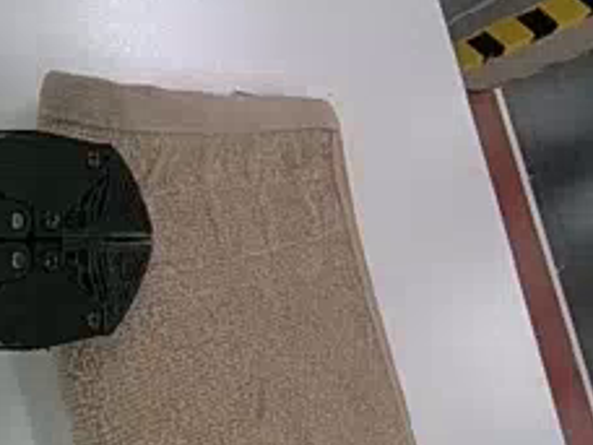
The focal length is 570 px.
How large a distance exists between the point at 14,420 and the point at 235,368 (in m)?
0.080

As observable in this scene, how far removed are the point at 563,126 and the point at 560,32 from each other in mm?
1902

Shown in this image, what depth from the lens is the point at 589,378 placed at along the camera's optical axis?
2.824 meters

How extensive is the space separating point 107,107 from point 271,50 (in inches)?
4.59

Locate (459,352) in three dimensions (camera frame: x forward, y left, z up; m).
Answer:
(0.365, -0.108, -0.087)

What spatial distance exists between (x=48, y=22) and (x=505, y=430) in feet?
1.206

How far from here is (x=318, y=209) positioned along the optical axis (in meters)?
0.276

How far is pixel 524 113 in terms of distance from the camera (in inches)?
121.08

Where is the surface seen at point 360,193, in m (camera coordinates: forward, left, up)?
(0.329, -0.038, 0.017)

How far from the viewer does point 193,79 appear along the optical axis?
0.855 ft

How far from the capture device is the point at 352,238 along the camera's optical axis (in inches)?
11.34

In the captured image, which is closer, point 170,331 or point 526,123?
point 170,331

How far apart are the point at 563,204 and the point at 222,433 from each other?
134.05 inches

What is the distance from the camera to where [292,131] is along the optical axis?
27.3 centimetres

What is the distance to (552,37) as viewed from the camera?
1973 millimetres

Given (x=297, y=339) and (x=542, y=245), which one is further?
(x=542, y=245)

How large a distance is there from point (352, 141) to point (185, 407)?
19.0 cm

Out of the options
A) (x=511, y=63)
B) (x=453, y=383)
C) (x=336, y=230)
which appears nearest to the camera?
(x=336, y=230)

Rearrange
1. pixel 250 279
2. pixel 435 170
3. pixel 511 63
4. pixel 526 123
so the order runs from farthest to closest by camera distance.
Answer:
pixel 526 123
pixel 511 63
pixel 435 170
pixel 250 279

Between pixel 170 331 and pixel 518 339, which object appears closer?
pixel 170 331

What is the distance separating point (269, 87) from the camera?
29.7 cm

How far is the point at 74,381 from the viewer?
0.612ft

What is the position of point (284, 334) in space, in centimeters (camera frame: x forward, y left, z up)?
(24.5, 0.5, -4.9)
